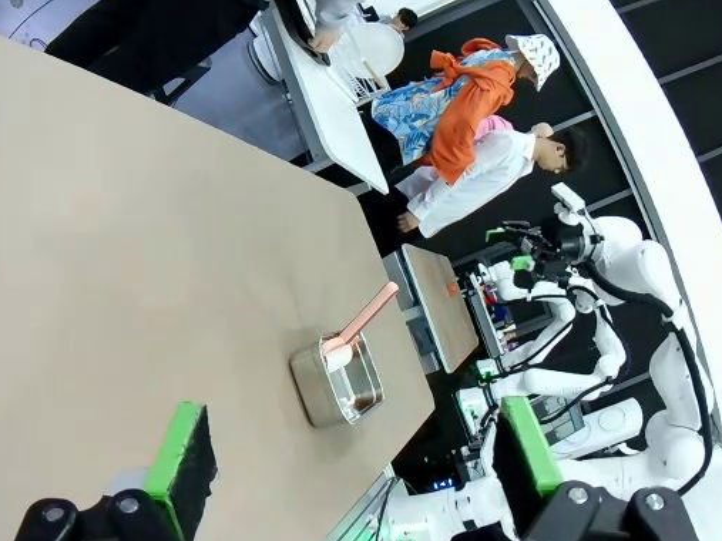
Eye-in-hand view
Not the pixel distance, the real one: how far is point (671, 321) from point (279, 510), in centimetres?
72.0 centimetres
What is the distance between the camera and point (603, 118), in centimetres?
362.1 centimetres
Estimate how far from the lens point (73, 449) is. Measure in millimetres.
328 millimetres
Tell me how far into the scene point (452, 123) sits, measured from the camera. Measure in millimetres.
1993 millimetres
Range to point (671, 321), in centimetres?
80.4 centimetres
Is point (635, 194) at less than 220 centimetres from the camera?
Nope
